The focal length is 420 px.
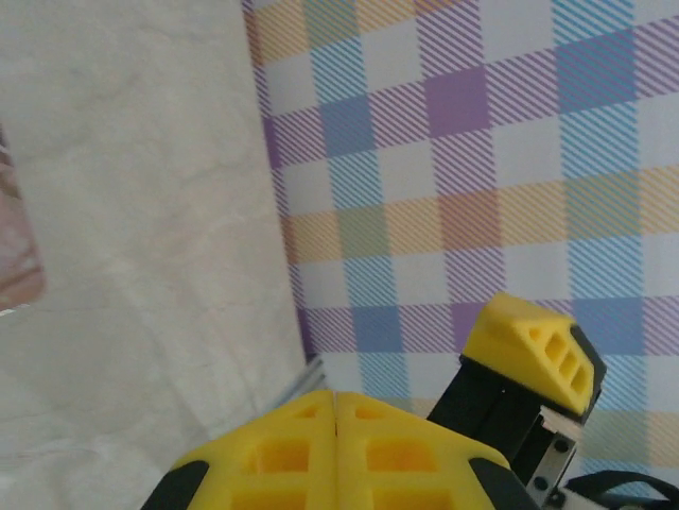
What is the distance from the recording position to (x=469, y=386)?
21.6 cm

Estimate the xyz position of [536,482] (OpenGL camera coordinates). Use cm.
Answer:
(9.3, -10.4, -18.9)

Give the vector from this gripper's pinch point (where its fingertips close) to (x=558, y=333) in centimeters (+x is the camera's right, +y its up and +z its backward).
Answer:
(8.8, 0.5, -7.1)

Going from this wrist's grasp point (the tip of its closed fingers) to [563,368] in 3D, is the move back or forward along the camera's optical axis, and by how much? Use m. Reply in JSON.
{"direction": "forward", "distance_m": 0.078}

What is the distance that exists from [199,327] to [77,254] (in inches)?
6.83

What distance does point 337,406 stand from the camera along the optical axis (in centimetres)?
8.1

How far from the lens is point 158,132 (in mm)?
468

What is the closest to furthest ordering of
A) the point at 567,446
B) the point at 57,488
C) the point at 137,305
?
the point at 567,446
the point at 57,488
the point at 137,305

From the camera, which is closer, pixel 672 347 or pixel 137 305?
pixel 137 305

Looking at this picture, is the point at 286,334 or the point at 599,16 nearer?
the point at 599,16

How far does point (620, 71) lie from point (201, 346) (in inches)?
24.90

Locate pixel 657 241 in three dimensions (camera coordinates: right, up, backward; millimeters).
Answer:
(435, 20, -554)

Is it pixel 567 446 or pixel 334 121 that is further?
pixel 334 121

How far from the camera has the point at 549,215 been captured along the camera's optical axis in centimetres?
59.8

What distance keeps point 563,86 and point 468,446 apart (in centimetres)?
62.4

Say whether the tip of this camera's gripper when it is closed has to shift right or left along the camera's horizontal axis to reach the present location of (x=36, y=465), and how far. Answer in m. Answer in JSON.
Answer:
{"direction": "left", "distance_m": 0.237}

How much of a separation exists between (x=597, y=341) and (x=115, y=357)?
25.05 inches

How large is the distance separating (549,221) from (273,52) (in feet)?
1.700

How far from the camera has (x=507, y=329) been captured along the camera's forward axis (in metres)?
0.160

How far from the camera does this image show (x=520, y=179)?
23.68 inches

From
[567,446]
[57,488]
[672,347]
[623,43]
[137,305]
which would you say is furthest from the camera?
[672,347]

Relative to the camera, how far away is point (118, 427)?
0.395m

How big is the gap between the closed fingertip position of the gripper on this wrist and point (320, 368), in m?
0.716

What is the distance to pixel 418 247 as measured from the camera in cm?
68.0

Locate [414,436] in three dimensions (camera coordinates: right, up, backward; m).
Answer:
(0.014, -0.030, -0.070)

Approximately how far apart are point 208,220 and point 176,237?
61 mm

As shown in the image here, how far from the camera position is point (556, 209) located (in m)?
0.592
